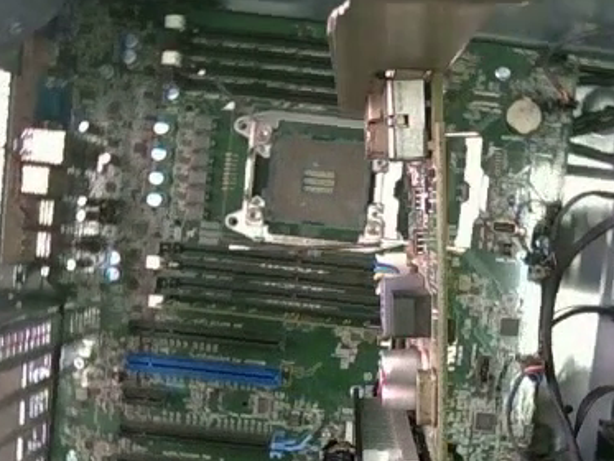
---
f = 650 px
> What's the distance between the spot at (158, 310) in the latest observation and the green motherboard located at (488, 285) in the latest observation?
It's about 194 millimetres.
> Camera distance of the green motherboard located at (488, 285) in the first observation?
About 372 millimetres from the camera.
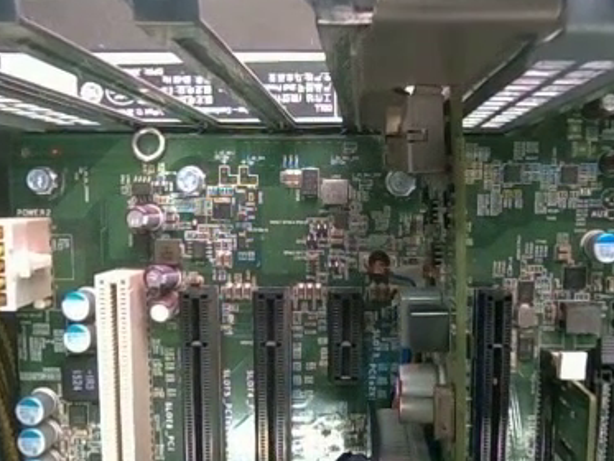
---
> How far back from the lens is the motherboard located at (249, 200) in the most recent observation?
The depth is 183 millimetres.
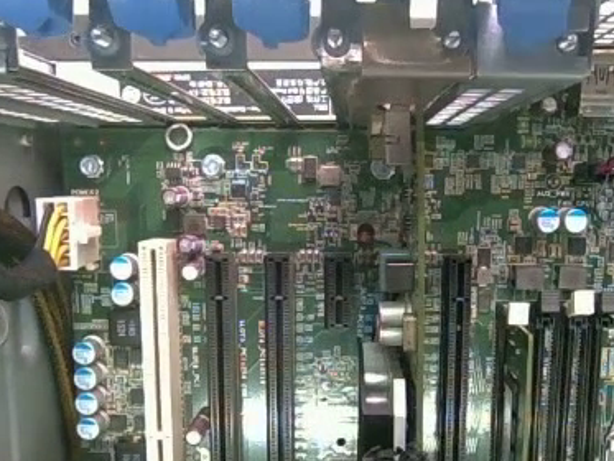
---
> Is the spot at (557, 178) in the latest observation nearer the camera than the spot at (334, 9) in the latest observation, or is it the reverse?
Closer: the spot at (334, 9) in the latest observation
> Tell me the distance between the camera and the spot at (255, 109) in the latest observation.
I'd estimate 206 millimetres.
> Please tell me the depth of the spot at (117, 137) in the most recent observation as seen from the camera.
About 228 millimetres.
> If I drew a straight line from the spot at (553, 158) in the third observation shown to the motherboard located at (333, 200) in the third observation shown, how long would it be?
~77 millimetres
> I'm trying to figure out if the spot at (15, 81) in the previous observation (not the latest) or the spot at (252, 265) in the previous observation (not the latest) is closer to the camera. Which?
Should be the spot at (15, 81) in the previous observation (not the latest).
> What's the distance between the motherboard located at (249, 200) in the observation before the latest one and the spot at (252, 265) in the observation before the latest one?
18 millimetres
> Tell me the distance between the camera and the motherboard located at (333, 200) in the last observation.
The camera is 225 millimetres from the motherboard located at (333, 200) in the last observation.
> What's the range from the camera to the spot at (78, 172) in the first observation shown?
391 millimetres, roughly.
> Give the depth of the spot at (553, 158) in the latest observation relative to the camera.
That's 216 millimetres.
